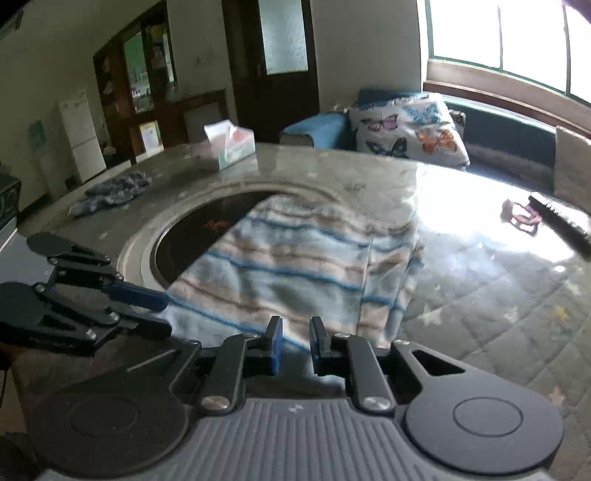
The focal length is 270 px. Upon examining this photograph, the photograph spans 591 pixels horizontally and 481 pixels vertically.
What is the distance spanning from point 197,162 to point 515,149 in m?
1.763

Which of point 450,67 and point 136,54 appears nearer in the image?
point 450,67

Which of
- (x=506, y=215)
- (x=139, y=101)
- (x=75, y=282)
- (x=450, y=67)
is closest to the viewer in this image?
(x=75, y=282)

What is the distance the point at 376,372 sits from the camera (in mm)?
70

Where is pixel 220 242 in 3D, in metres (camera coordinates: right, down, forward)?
(-0.083, -0.017, 0.298)

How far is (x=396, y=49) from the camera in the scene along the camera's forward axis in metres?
1.368

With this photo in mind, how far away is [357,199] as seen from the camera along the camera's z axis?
387mm

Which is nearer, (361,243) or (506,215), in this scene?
(361,243)

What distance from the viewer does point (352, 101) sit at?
1746mm

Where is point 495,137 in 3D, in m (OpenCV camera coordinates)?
(1.230, -0.740, 1.239)

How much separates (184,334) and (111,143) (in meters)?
5.010

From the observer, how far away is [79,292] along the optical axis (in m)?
0.275

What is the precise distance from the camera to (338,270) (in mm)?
231

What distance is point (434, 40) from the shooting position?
5.257ft

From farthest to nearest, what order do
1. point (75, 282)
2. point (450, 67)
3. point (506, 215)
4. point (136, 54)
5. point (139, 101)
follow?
1. point (139, 101)
2. point (136, 54)
3. point (450, 67)
4. point (506, 215)
5. point (75, 282)

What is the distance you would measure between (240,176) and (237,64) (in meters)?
2.290

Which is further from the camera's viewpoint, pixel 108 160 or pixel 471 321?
pixel 108 160

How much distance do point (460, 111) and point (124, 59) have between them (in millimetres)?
4675

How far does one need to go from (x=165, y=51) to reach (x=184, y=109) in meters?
1.373

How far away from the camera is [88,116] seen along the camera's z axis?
2847 millimetres

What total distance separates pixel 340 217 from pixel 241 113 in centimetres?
250.9

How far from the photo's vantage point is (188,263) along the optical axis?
31.5cm

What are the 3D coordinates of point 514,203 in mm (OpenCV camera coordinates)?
(348, -85, 327)
